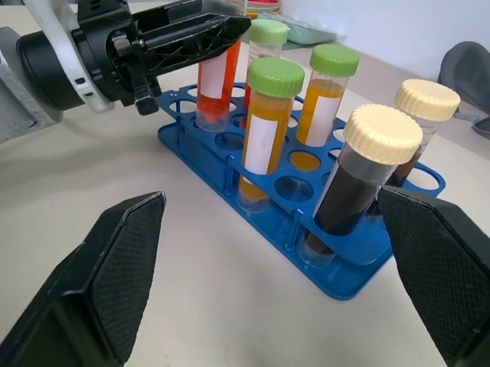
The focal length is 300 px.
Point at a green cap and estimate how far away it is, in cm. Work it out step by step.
Pixel: (274, 76)
Opposite edges: (248, 72), (302, 83)
Size in the image = √((302 - 248)² + (83 - 72)²) = 55 px
True size ≈ 3.4 cm
Depth = focal length × true size / size in the image = 300 × 3.4 / 55 = 18.5 cm
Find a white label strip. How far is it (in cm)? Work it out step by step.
Pixel: (325, 110)
Opposite edges: (316, 146), (329, 98)
Size in the image = √((329 - 316)² + (146 - 98)²) = 50 px
True size ≈ 4.1 cm
Depth = focal length × true size / size in the image = 300 × 4.1 / 50 = 24.6 cm
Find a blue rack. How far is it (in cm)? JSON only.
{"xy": [211, 154], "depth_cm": 24.9}
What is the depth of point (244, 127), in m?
0.28
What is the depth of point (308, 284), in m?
0.20
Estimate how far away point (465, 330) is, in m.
0.06
